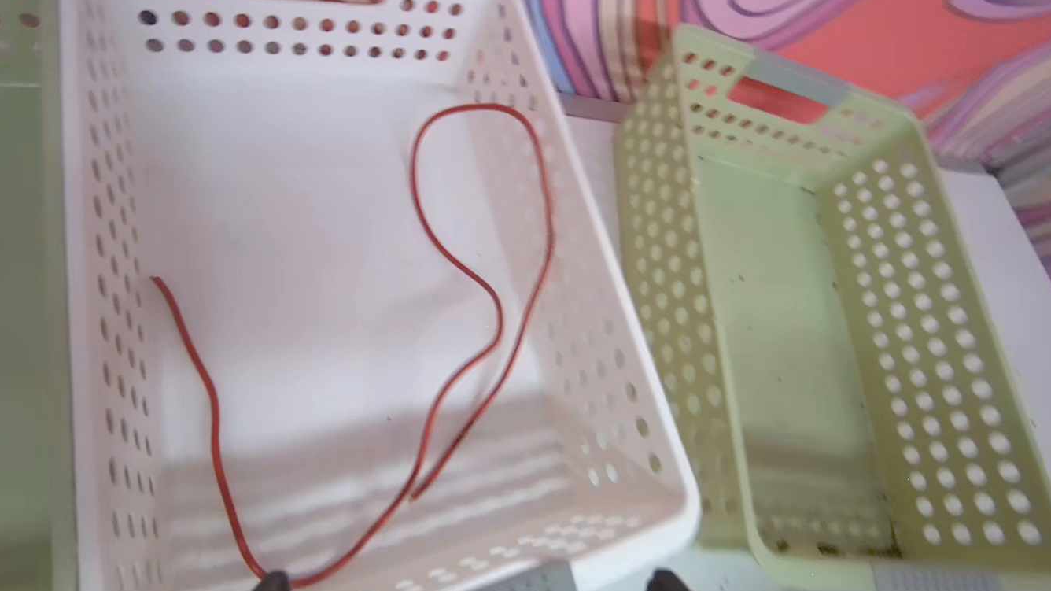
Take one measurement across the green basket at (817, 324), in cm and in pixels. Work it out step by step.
Actual span ≈ 29.7 cm
Opposite edges: (707, 31), (901, 590)
Span in the image = √((901 − 707)² + (590 − 31)²) = 592 px
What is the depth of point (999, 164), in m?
0.592
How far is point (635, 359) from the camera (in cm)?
23.0
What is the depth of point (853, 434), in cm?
35.9
